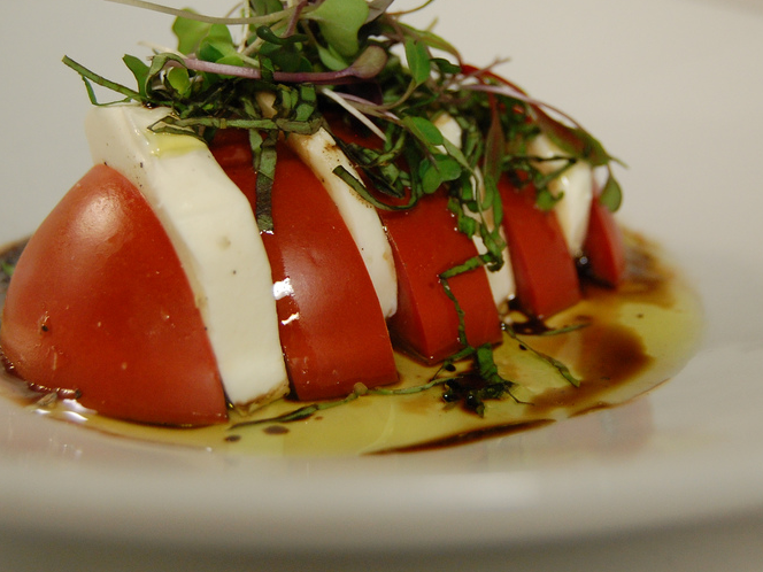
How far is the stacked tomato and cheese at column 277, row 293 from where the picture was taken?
0.240 m
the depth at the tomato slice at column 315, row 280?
0.241 m
